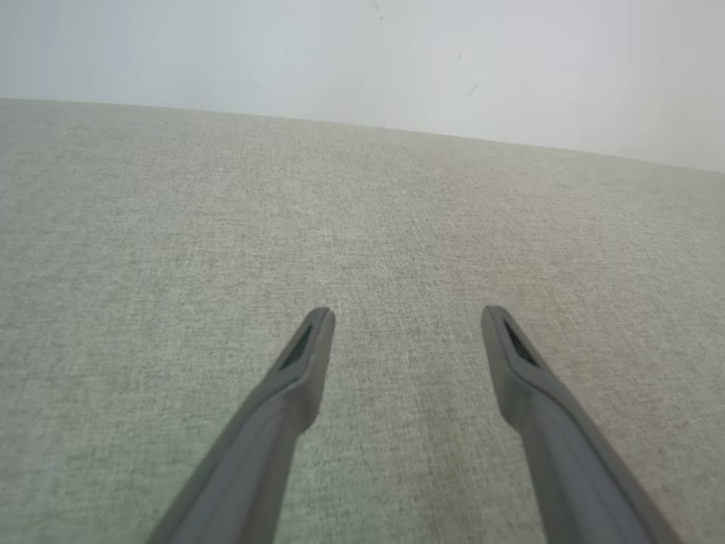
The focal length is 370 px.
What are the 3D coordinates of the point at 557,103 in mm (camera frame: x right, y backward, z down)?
(298, -543, -259)

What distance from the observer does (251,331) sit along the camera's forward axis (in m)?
0.133

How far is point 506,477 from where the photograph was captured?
0.104 meters

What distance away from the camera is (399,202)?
0.207 m

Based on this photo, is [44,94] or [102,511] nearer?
[102,511]

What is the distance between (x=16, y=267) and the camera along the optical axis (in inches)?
5.73

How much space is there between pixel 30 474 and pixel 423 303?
129mm

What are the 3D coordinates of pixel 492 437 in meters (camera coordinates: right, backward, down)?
(0.042, -0.112, 0.053)

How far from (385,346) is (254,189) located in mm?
117

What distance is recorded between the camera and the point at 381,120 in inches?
21.03

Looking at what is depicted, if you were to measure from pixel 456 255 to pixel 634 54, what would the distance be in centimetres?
58.0

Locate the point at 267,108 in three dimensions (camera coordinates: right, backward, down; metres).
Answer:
(-0.124, -0.507, -0.215)

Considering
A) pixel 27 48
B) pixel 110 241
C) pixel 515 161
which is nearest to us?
pixel 110 241

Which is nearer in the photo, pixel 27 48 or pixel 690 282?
pixel 690 282

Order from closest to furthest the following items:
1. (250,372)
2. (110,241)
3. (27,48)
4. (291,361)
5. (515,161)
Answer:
(291,361), (250,372), (110,241), (515,161), (27,48)

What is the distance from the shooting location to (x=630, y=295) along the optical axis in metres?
0.171

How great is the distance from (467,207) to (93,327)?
182 mm

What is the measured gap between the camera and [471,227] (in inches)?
7.70

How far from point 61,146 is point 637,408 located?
1.035 ft

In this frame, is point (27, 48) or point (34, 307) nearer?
point (34, 307)

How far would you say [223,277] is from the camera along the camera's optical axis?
0.150m

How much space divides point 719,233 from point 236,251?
1.068 ft

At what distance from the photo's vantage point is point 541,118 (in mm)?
557
